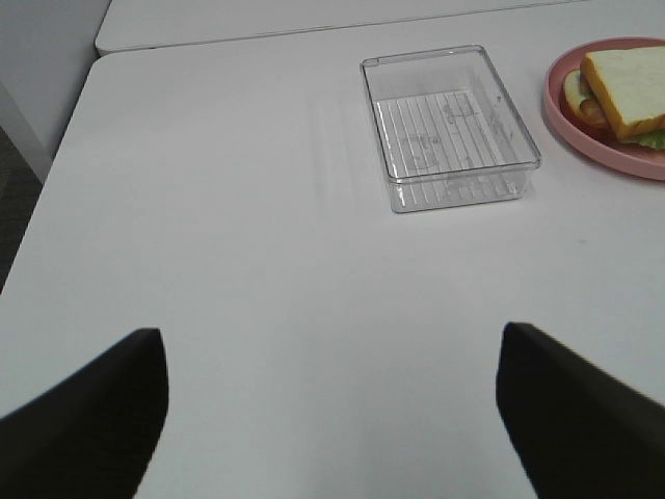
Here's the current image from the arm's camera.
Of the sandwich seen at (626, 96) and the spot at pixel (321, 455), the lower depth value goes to the spot at pixel (321, 455).
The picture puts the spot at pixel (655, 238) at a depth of 43.8cm.
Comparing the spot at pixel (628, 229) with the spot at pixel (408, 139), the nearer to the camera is the spot at pixel (628, 229).
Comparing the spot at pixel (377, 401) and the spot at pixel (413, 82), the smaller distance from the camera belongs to the spot at pixel (377, 401).
